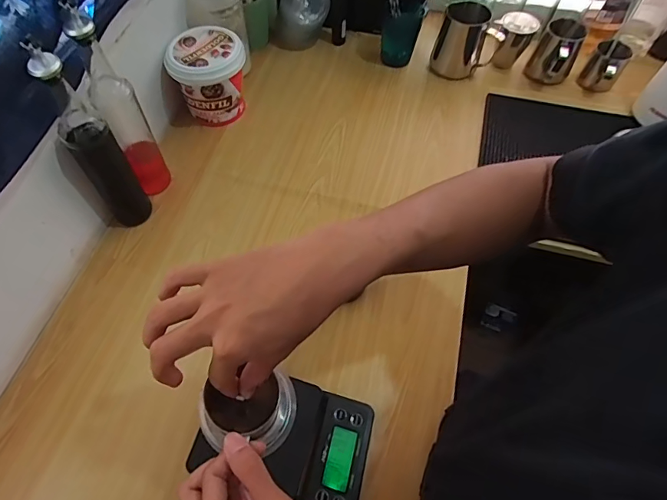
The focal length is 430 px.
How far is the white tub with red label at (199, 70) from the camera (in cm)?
76.6
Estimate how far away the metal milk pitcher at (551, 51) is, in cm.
77.3
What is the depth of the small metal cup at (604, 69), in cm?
76.9
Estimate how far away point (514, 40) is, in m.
0.772
